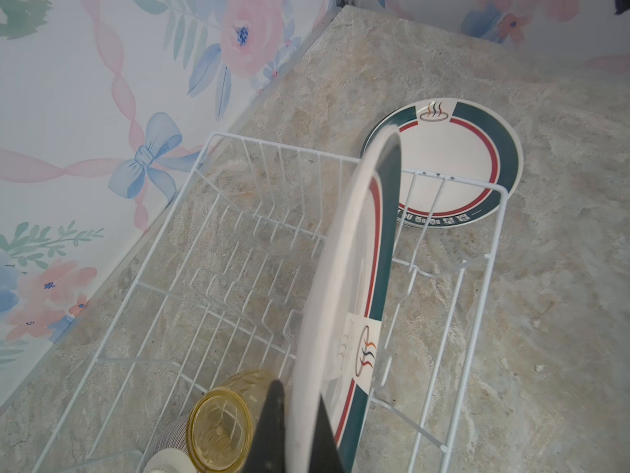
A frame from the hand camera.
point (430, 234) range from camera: 363 mm.
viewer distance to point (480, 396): 295 mm.
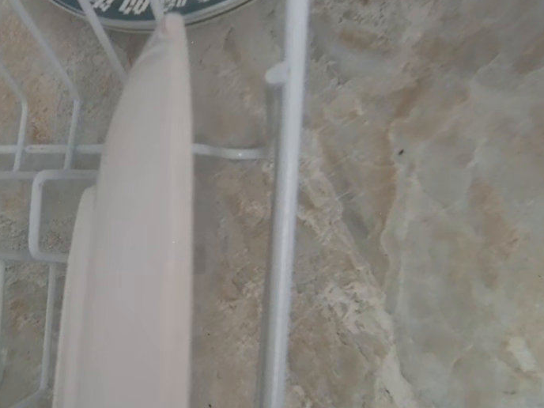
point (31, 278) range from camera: 236 mm.
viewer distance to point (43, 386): 228 mm.
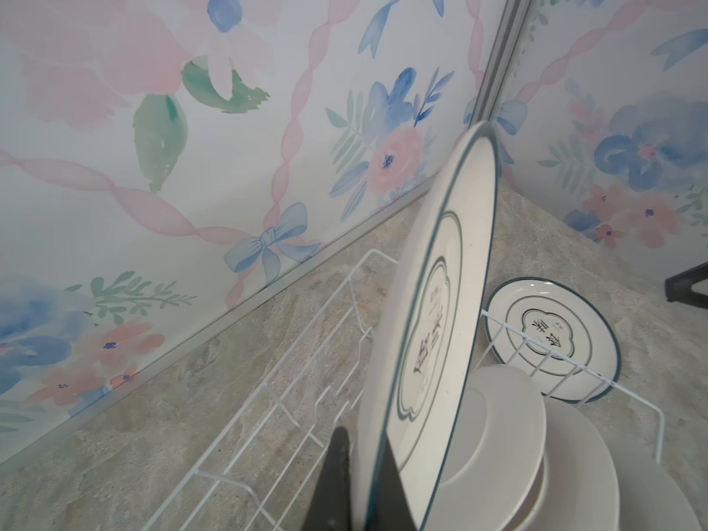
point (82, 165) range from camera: 261 mm.
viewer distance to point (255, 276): 483 mm.
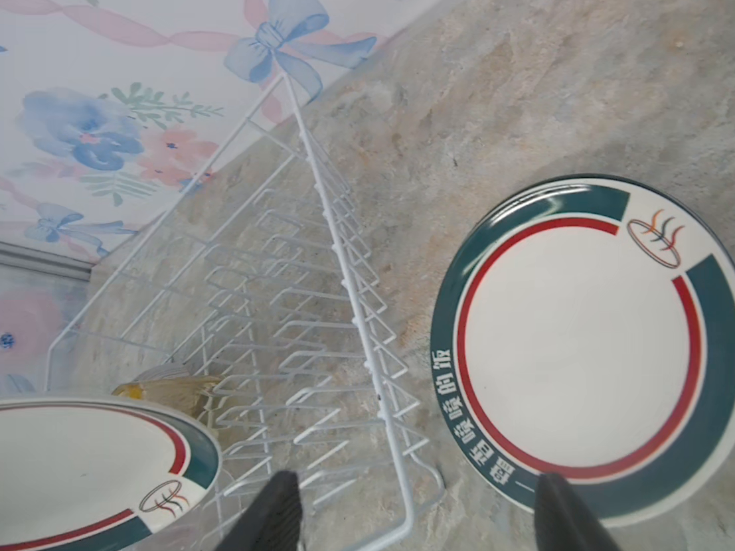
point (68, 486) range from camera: 276 mm.
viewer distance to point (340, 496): 384 mm.
